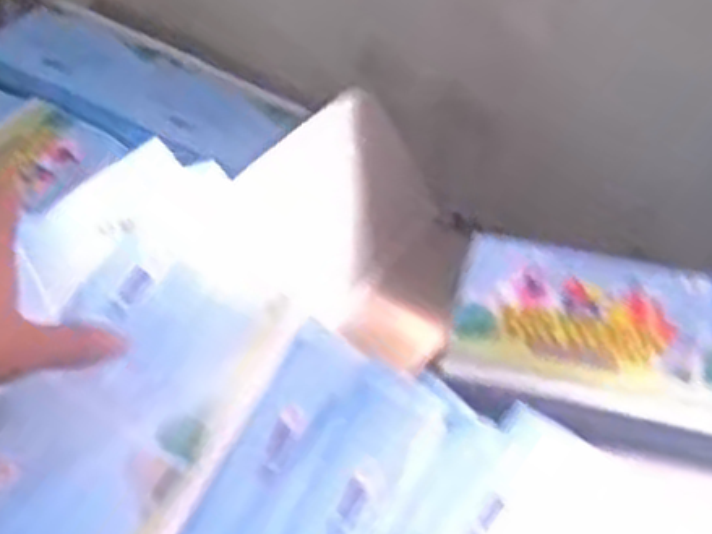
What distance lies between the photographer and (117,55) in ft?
3.688

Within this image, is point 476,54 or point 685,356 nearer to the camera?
point 685,356

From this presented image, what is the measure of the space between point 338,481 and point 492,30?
49.9 centimetres

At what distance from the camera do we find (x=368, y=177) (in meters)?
0.843

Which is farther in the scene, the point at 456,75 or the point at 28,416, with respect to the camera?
the point at 456,75

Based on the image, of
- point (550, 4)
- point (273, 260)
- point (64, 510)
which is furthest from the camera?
point (550, 4)

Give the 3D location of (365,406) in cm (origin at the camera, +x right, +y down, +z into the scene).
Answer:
(0.5, 8.0, 66.6)

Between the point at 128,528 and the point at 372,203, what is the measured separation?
1.116 ft

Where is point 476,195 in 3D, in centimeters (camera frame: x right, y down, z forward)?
(10.8, -6.4, 106.0)

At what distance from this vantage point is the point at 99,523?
0.574 metres

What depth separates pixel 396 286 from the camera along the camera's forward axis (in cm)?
84.3

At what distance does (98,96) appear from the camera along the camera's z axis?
43.38 inches

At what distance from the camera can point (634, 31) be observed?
3.086 ft

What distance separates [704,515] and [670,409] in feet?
0.215

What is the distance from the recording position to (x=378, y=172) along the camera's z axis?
85.1cm

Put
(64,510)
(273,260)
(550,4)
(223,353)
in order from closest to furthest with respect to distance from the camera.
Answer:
(64,510) → (223,353) → (273,260) → (550,4)

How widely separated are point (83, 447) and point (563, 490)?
0.269 metres

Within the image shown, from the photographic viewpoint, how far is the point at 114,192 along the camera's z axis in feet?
2.241

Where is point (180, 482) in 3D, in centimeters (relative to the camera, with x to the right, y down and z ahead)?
(-9.3, 11.4, 60.7)

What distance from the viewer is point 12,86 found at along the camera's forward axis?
43.88 inches

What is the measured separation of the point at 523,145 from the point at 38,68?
470 millimetres

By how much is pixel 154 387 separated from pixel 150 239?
0.095 meters

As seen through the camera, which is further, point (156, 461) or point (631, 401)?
point (631, 401)
